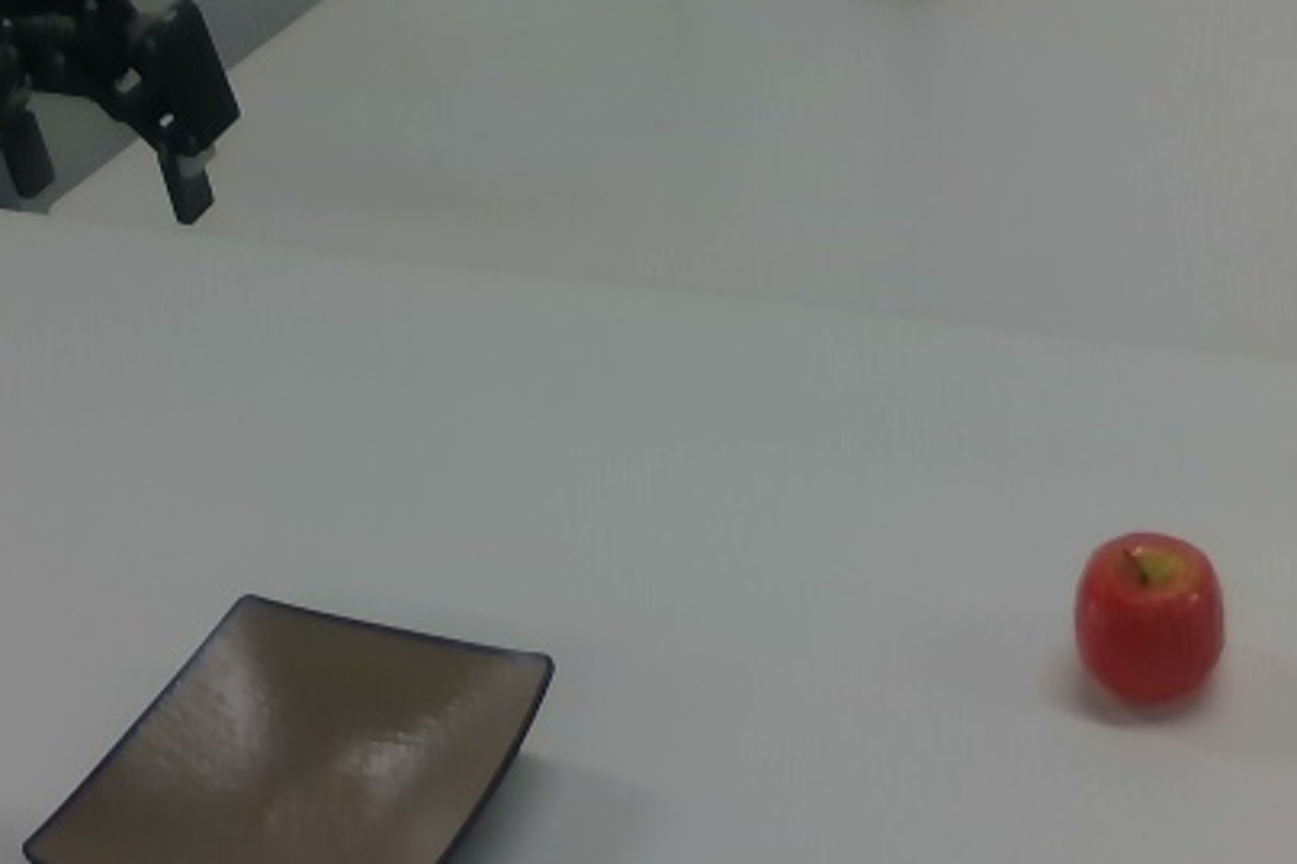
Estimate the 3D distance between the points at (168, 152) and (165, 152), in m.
0.002
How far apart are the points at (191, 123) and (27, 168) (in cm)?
12.1
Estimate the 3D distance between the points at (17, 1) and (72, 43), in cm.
3.9
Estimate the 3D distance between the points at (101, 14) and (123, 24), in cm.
1.0
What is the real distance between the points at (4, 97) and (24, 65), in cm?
2.3
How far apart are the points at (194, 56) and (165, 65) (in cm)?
1.7
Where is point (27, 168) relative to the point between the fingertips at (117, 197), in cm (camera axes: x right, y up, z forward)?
-4.4, 1.4, 0.7
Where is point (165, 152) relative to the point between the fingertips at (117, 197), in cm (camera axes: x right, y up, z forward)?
3.2, 1.5, -5.5
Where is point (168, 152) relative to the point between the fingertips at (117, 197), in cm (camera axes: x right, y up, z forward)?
3.3, 1.5, -5.6
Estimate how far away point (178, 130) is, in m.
0.851
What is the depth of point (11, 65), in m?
0.854
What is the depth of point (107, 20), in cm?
82.6
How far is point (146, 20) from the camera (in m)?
0.823
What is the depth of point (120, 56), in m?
0.836
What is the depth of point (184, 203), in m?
0.876
